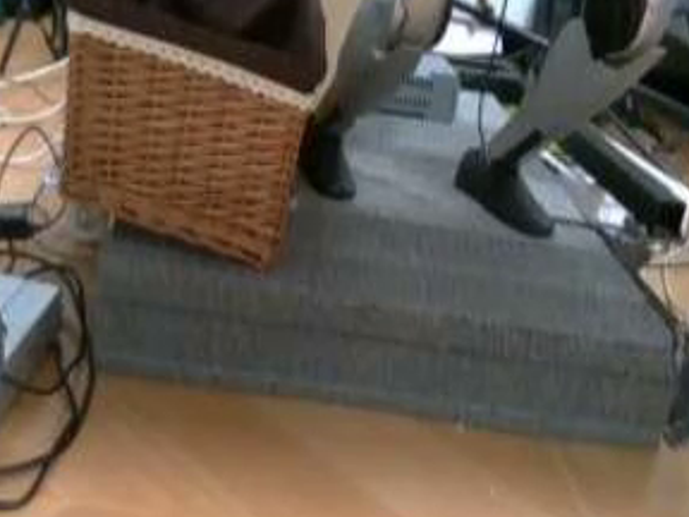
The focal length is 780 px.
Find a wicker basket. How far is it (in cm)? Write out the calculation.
Pixel: (183, 140)
Endpoints: (69, 108), (292, 182)
Size in the image = √((292 − 69)² + (182 − 108)²) = 235 px
Actual size ≈ 28.6 cm
Depth = focal length × actual size ÷ size in the image = 780 × 28.6 ÷ 235 = 94.9 cm
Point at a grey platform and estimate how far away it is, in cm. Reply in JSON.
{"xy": [400, 300], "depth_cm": 100.1}
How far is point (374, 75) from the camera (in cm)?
111.1
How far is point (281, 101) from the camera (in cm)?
93.7
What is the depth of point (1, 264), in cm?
119.8
